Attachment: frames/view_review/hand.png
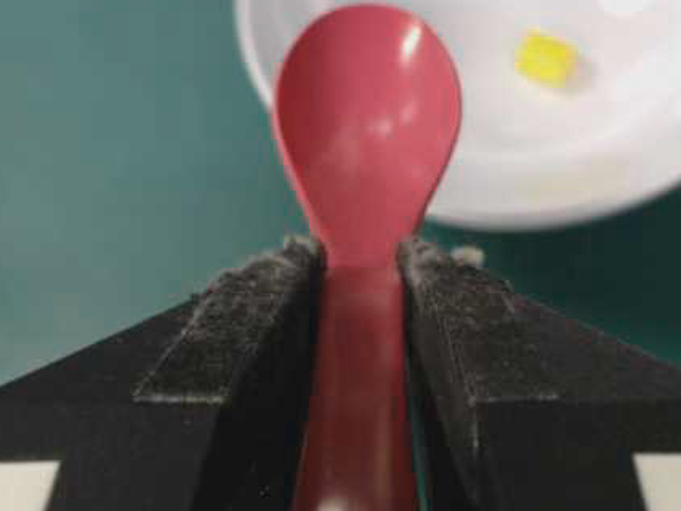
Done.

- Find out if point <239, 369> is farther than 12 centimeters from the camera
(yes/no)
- No.
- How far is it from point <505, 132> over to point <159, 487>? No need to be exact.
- ~26 centimeters.
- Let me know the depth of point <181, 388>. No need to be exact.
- ~9 centimeters.
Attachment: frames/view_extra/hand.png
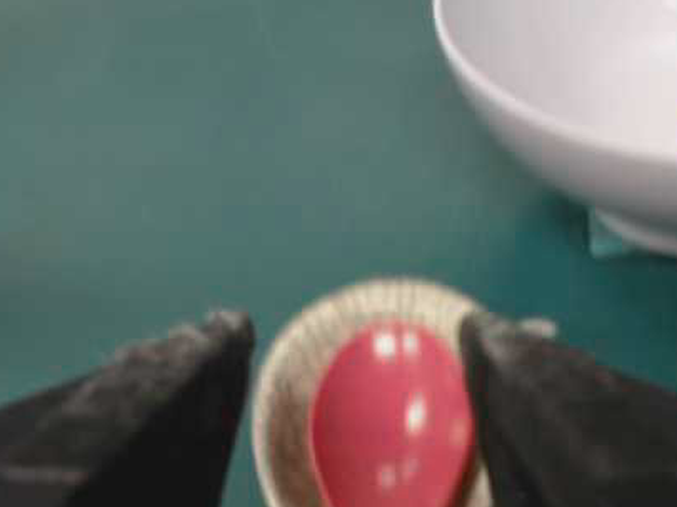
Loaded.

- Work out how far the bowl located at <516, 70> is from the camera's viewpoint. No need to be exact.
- ~32 centimeters.
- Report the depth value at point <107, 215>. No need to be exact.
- ~35 centimeters.
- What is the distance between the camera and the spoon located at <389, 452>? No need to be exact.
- ~24 centimeters.
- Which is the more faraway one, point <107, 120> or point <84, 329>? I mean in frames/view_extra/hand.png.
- Point <107, 120>.
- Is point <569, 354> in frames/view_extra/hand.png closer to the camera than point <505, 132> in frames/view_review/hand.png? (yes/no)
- Yes.
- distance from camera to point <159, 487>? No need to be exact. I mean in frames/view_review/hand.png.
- ~8 centimeters.
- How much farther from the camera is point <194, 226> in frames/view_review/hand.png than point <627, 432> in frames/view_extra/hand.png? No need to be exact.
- 25 centimeters.
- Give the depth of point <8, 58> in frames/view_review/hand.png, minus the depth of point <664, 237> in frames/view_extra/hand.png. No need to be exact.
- 9 centimeters.
